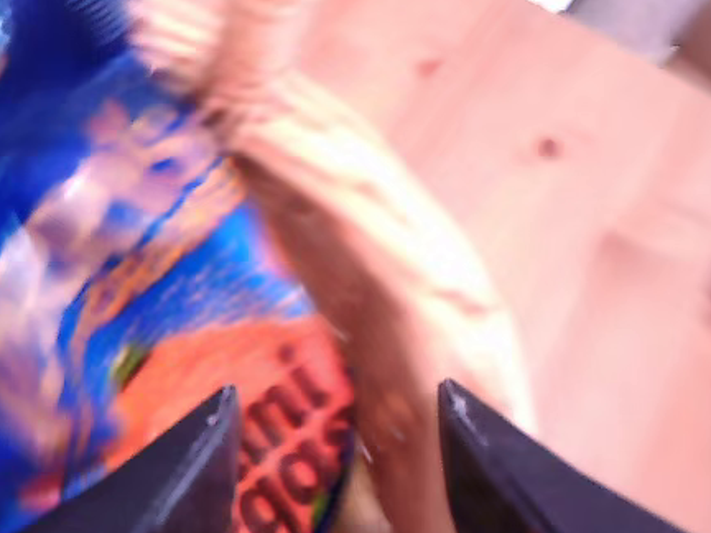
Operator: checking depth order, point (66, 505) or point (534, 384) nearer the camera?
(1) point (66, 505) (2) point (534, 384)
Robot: 1
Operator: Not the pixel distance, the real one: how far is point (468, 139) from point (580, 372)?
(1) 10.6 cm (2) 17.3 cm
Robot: 1
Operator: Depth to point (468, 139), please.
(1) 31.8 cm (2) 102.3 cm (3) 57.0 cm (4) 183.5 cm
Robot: 1
